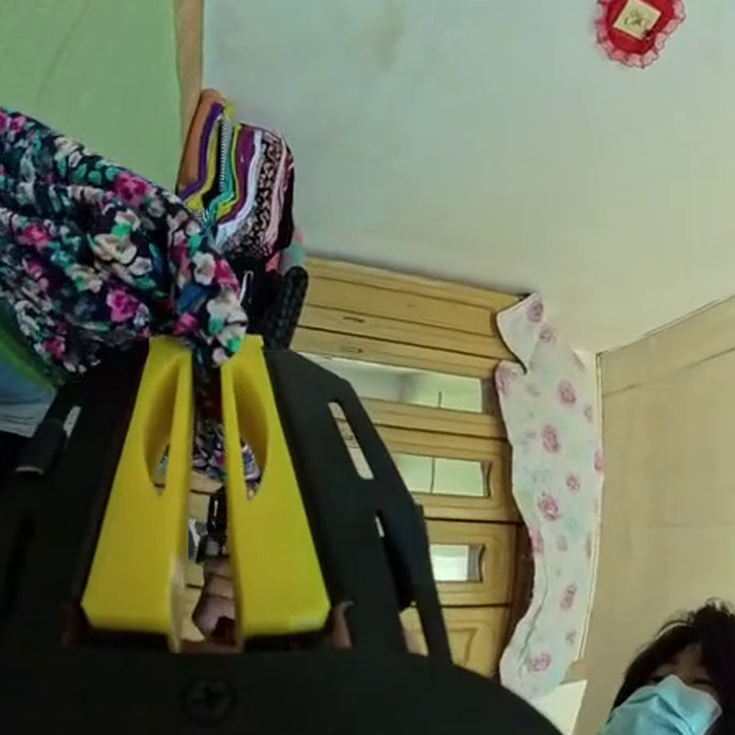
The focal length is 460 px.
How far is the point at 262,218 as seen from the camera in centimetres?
101.1

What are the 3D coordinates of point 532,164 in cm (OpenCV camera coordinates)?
(52.5, -58.1, 130.9)

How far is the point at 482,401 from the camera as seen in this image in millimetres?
1885

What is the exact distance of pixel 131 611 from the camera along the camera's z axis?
5.6 centimetres

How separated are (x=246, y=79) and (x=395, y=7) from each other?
1.329 feet

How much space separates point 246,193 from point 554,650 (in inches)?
80.75

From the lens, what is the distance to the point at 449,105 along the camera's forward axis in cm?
111.2

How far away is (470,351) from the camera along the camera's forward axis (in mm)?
1887

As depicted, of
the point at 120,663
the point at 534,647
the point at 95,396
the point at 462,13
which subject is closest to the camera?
the point at 120,663

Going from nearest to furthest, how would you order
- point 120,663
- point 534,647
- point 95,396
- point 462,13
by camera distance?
point 120,663, point 95,396, point 462,13, point 534,647

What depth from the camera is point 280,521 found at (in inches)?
2.99

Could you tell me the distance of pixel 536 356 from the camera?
6.534 ft

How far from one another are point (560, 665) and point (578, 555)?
485 millimetres

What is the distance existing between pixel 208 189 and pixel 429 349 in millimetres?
1104

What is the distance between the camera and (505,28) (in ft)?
2.92

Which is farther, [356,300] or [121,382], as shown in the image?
[356,300]

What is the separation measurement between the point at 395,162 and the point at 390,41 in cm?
41.0

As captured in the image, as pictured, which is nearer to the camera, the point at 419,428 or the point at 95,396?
the point at 95,396

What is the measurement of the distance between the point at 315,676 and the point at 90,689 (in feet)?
0.09

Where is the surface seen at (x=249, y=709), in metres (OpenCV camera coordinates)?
(-0.011, 0.041, 0.046)

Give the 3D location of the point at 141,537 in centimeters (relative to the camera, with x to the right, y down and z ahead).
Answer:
(-3.5, 2.8, 6.5)

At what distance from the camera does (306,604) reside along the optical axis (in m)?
0.07

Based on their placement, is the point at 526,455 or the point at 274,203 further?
the point at 526,455
